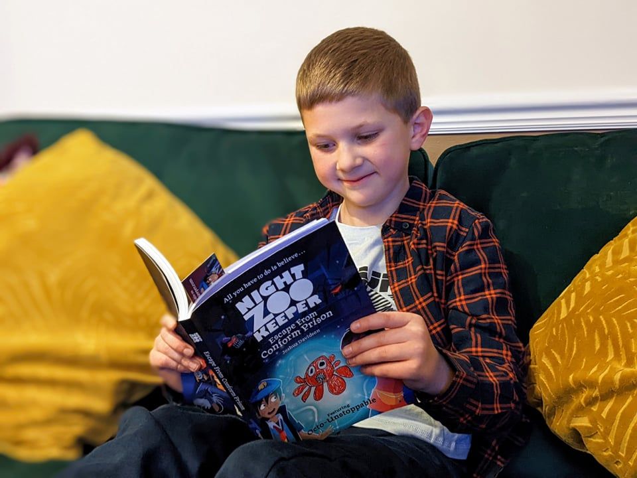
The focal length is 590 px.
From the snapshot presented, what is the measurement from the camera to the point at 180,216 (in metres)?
1.08

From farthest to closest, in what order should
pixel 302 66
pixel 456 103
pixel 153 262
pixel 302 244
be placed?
1. pixel 456 103
2. pixel 302 66
3. pixel 153 262
4. pixel 302 244

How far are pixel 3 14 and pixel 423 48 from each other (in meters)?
0.93

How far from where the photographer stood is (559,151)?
1.05 m

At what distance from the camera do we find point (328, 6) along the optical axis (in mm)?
1233

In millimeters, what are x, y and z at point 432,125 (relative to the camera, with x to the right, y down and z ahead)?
(238, -238, 1241)

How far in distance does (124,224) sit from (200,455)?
17.2 inches

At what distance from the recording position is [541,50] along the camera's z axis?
47.1 inches

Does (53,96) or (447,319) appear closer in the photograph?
(447,319)

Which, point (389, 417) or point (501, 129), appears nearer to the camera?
point (389, 417)

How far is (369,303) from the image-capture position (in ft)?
2.29

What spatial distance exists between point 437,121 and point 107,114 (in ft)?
2.42

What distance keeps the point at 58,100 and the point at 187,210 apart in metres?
0.51

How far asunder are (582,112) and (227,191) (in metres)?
0.73

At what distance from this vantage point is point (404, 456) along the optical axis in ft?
2.60

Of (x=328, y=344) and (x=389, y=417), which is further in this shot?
(x=389, y=417)

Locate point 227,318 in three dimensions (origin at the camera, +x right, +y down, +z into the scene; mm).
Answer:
(-106, 93, 690)

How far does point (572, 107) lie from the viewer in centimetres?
120

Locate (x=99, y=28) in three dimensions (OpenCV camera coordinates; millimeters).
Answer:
(-487, -467, 1316)

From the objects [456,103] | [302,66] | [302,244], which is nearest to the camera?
[302,244]

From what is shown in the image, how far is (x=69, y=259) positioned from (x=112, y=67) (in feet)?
1.88

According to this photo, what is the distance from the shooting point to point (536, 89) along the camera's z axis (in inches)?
47.6

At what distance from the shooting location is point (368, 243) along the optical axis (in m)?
0.99
